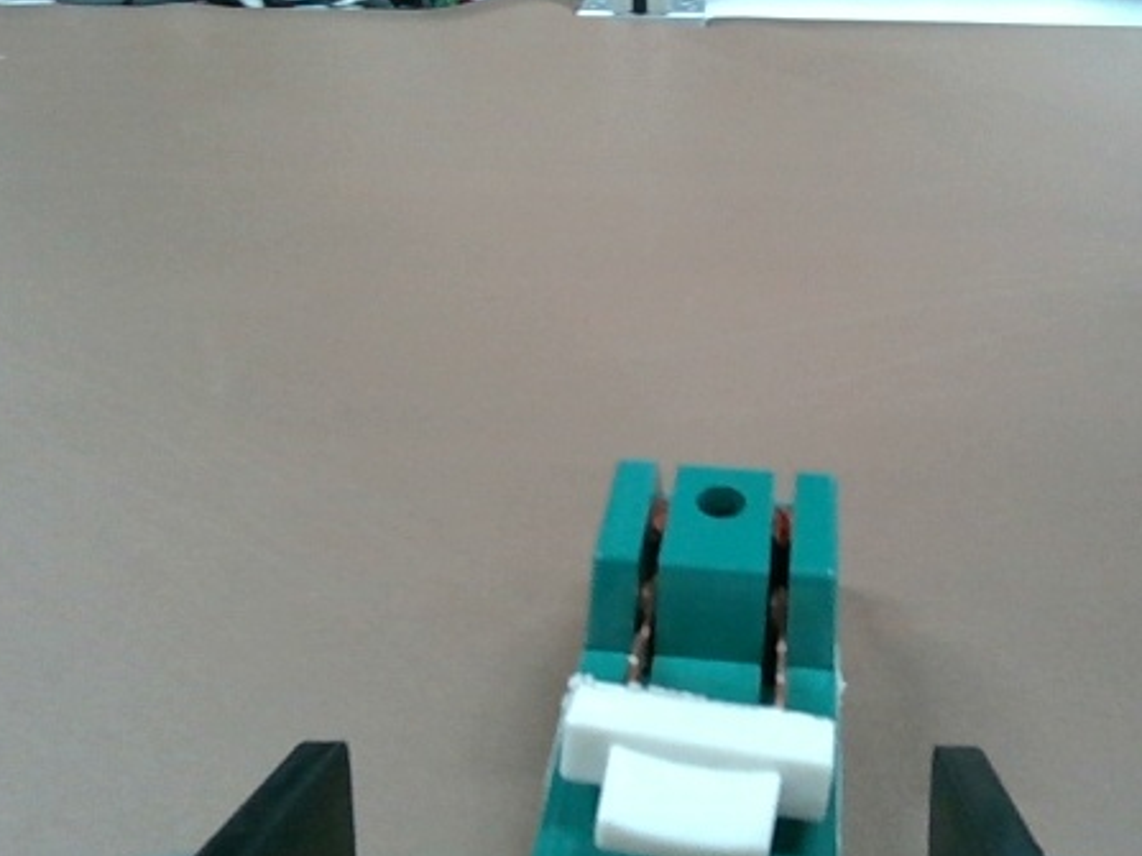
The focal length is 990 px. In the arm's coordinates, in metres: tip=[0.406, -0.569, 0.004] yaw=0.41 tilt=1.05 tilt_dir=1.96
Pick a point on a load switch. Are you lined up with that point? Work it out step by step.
Load switch: pixel (711, 594)
Where the gripper would land if it went straight down: (640, 801)
Error right in the picture: about 0.012 m
Error up in the picture: about 0.017 m
Picture right, in the arm's axes = (cos(yaw), sin(yaw)) = (cos(0.41), sin(0.41)) = (0.917, 0.399)
Picture up, in the arm's axes = (-sin(yaw), cos(yaw)) = (-0.399, 0.917)
Move = error right * picture right + error up * picture up = 0.012 * (0.917, 0.399) + 0.017 * (-0.399, 0.917) = (0.004, 0.020) m
Goal = tip + move = (0.406, -0.569) + (0.004, 0.020) = (0.410, -0.549) m
Length of the move = sqrt(0.004^2 + 0.020^2) = 0.02040 m
Lined up (within 0.02 m)? 0.02040 >= 0.02, so no
